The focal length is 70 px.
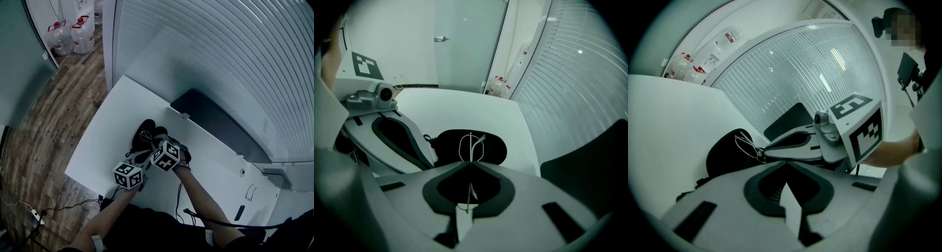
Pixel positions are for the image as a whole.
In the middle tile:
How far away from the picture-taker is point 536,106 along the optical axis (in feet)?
0.696

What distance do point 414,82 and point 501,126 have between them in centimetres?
173.6

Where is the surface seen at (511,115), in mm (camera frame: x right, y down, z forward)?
(156, -42, 266)

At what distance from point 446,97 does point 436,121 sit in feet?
0.376

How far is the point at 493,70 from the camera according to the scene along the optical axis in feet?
3.406

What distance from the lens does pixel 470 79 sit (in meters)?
1.081

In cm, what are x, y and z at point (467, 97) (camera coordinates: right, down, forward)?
(-1.3, -11.4, 28.8)

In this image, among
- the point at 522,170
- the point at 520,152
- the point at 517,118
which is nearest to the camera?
the point at 522,170

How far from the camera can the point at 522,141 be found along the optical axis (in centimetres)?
20.9

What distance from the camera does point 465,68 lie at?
0.941 m

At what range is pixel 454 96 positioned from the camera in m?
0.285

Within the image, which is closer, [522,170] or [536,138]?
[522,170]

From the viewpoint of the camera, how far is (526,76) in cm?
24.5

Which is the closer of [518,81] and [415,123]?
[415,123]

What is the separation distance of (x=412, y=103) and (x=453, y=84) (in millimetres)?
1118

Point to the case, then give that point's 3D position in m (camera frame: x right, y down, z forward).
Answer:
[496, 148], at (0.060, 0.053, 0.167)

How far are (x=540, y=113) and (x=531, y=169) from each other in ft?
0.584

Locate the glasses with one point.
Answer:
(472,145)

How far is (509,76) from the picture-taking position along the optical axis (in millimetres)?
1071
